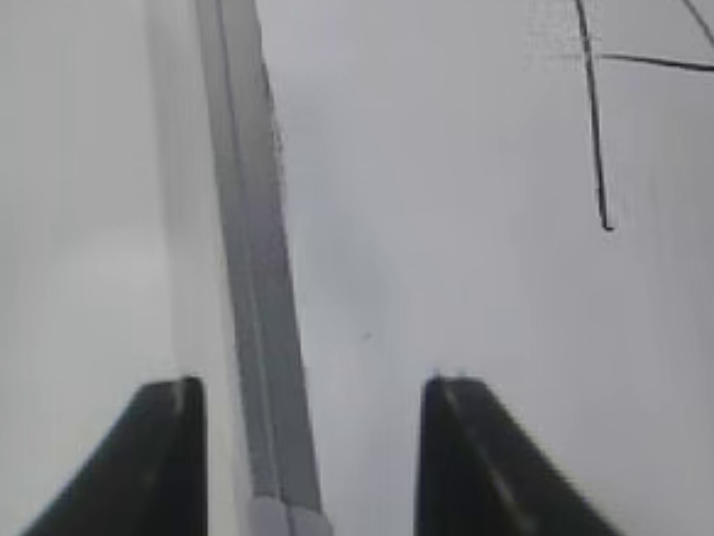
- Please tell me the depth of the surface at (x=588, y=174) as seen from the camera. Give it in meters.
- approximately 0.330 m
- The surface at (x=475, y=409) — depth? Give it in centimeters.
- approximately 11.0 cm
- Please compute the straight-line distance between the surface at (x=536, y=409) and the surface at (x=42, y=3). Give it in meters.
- approximately 0.182 m
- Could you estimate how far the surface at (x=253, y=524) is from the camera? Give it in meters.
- approximately 0.297 m
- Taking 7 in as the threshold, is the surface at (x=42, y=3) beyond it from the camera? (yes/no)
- yes
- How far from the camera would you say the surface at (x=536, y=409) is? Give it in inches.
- approximately 12.2 in
